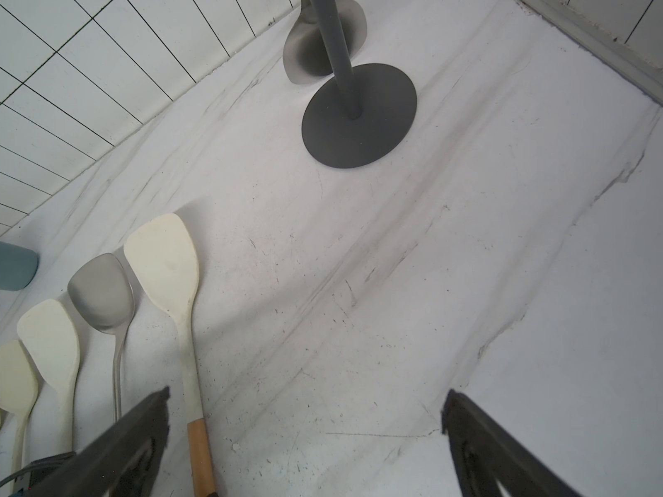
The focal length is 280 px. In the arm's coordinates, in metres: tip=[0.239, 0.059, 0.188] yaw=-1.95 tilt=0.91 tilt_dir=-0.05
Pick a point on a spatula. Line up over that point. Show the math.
Spatula: pixel (157, 249)
Where the gripper would land: (387, 383)
Offset right in the picture ≈ -0.265 m
Offset up in the picture ≈ 0.142 m
Picture right, in the arm's axes = (cos(yaw), sin(yaw)) = (cos(-1.95), sin(-1.95)) = (-0.370, -0.929)
Picture up, in the arm's axes = (-sin(yaw), cos(yaw)) = (0.929, -0.370)
Move = offset right × picture right + offset up × picture up = -0.265 × (-0.370, -0.929) + 0.142 × (0.929, -0.370) = (0.230, 0.194) m
Target = tip + move = (0.239, 0.059) + (0.230, 0.194) = (0.469, 0.253) m
Length of the move = √(0.230² + 0.194²) = 0.301 m
Already lined up (within 0.02 m)? 0.301 ≥ 0.02, so no
